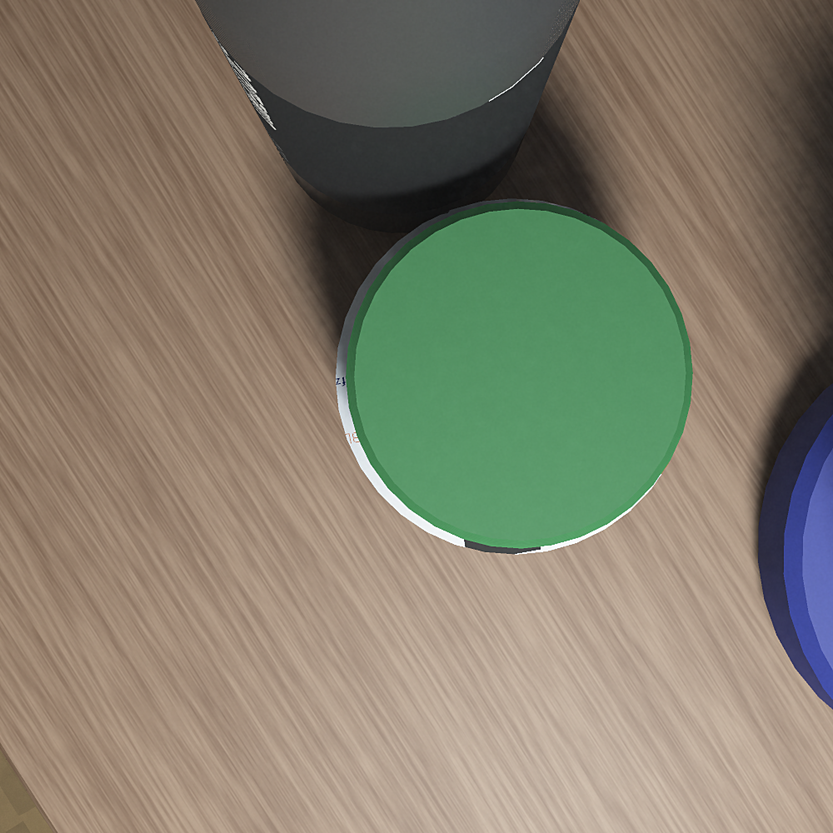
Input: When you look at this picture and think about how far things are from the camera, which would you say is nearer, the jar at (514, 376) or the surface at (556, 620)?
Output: The jar at (514, 376)
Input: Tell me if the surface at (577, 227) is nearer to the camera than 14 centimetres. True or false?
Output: False
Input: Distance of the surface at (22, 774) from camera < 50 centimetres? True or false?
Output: True
